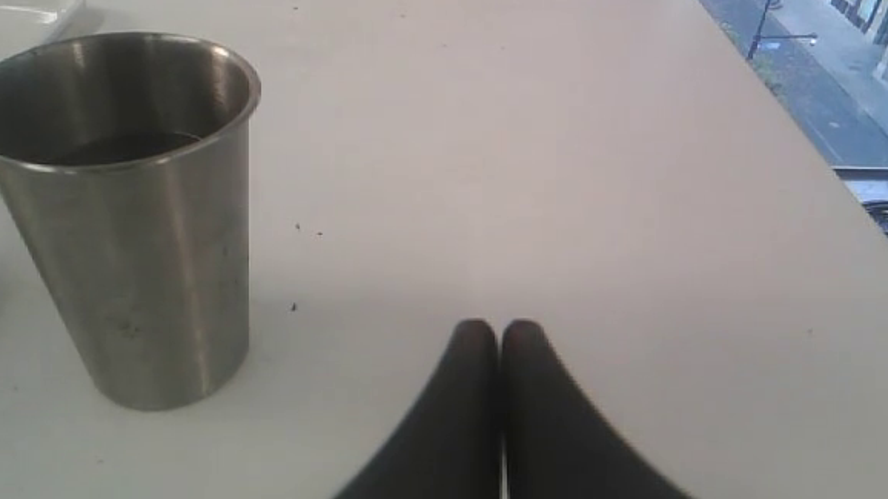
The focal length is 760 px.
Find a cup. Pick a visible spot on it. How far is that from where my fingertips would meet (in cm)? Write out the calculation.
Where the fingertips would meet: at (490, 409), depth ≈ 12.0 cm
Cup: at (119, 129), depth ≈ 29.8 cm
Forward = object depth - fingertip depth = 29.8 - 12.0 = 17.8 cm
Right of the fingertips ≈ -14.3 cm
Down from the fingertips ≈ -6.0 cm
Distance = √(forward² + right² + down²) = √(17.8² + (-14.3)² + (-6.0)²) = 23.6 cm
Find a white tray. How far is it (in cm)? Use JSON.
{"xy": [29, 17], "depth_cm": 57.4}
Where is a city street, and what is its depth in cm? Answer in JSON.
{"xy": [845, 135], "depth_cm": 189.0}
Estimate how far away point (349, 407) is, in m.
0.31
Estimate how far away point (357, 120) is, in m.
0.49
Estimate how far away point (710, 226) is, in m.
0.43
